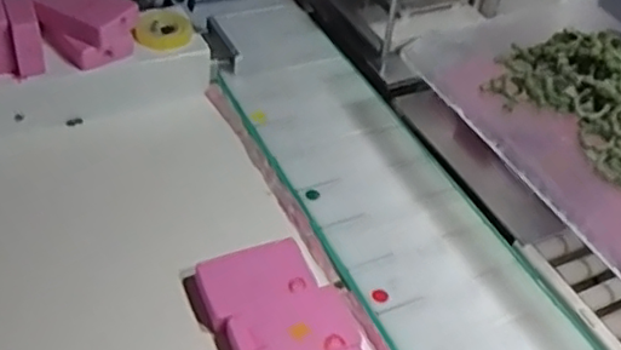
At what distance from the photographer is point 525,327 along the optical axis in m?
0.456

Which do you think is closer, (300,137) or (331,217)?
(331,217)

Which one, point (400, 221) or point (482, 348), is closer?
point (482, 348)

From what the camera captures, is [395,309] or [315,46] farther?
[315,46]

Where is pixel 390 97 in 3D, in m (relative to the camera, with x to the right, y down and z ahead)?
(0.069, -0.067, 0.628)

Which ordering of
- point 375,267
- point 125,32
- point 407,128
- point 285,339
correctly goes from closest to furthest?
point 285,339
point 375,267
point 125,32
point 407,128

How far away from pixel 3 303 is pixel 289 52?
1.043ft

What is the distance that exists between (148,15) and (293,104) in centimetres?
13.7

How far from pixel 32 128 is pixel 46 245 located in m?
0.104

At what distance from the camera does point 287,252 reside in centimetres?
46.3

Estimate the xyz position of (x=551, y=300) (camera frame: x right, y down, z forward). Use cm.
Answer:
(15.7, 8.2, 47.8)

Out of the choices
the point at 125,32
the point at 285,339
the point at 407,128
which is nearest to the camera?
the point at 285,339

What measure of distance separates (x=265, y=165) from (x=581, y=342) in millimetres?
247

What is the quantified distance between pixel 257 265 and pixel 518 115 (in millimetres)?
191

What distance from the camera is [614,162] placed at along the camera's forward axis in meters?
0.424

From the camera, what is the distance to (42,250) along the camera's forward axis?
590 mm

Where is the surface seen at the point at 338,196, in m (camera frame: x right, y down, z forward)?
(0.020, 0.015, 0.518)

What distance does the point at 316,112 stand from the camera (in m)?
0.584

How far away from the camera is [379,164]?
0.548 meters

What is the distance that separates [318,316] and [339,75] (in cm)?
25.5

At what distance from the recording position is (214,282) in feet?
1.451

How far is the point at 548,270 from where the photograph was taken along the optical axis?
50.7cm

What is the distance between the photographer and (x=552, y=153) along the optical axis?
0.443 metres
